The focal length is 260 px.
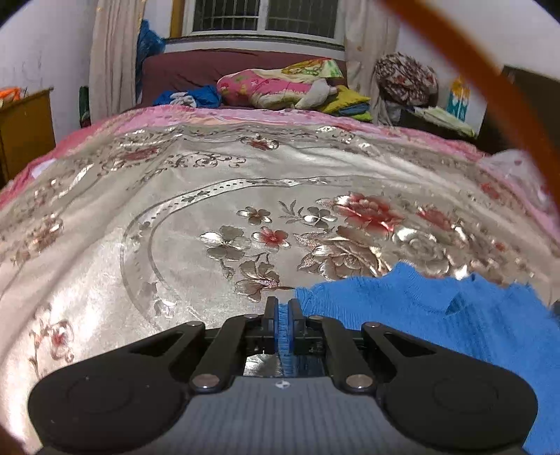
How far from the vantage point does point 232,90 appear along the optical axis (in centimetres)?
139.5

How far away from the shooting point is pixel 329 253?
0.915 ft

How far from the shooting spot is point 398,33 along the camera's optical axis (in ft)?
5.020

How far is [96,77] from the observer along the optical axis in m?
1.286

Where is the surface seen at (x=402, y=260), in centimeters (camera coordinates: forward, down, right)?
(28.2, 2.1, 14.1)

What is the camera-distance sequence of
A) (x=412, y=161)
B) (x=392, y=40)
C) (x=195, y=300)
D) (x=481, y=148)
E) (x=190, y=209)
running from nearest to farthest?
(x=195, y=300) → (x=190, y=209) → (x=412, y=161) → (x=481, y=148) → (x=392, y=40)

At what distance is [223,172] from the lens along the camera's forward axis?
1.307ft

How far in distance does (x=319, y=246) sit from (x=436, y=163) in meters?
0.593

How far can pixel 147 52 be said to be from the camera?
1459 millimetres

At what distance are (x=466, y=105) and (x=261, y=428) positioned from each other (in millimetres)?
2043

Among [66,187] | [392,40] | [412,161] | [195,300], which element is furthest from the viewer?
[392,40]

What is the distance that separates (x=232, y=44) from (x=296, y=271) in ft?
6.825

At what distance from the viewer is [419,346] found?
0.244 ft

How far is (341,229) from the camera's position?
318 mm

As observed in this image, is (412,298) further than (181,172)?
No

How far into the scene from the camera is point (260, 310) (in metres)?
0.197

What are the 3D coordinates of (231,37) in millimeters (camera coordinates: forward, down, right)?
(1544, -1597, -396)

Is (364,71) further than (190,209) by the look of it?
Yes

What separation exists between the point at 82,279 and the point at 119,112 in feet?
6.583

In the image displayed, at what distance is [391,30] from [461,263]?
220.9 centimetres

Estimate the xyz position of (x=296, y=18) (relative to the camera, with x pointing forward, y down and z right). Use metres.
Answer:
(1.585, -1.870, 0.122)

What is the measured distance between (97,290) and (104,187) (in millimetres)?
243

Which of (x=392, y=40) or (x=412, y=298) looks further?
(x=392, y=40)
